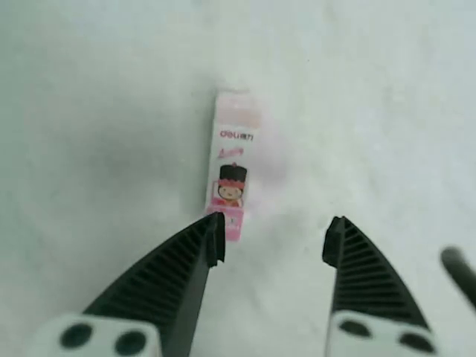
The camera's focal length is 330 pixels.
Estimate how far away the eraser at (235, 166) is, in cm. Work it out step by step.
Physical size: about 1.9 cm
Edge pixels: (208, 163), (251, 168)
Size in the image = sqrt((251 - 208)^2 + (168 - 163)^2) = 43 px
Distance from the camera = focal length * physical size / size in the image = 330 * 1.9 / 43 = 14.6 cm
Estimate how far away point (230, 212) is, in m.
0.151
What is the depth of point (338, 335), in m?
0.072
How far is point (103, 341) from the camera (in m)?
0.070
